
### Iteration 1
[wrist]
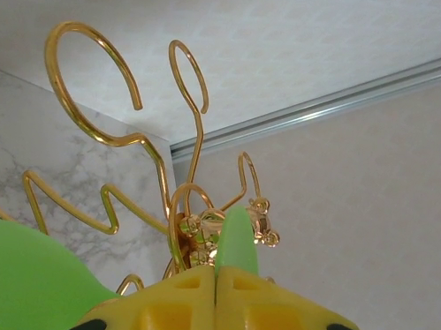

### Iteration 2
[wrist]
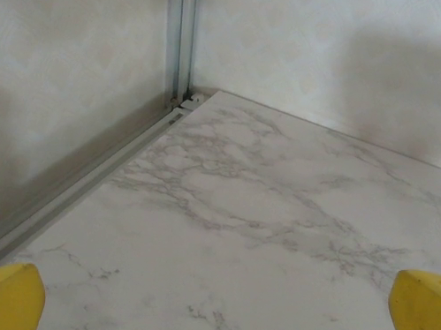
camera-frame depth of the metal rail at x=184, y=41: 501mm
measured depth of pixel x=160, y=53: 499mm
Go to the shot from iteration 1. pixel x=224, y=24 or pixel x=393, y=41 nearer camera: Pixel x=224, y=24
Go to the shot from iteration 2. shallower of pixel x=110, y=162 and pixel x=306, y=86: Pixel x=110, y=162
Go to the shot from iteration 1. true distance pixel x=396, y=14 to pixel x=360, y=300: 521mm
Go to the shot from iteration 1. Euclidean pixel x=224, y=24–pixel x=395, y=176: 478mm
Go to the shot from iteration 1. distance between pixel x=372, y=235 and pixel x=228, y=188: 329mm
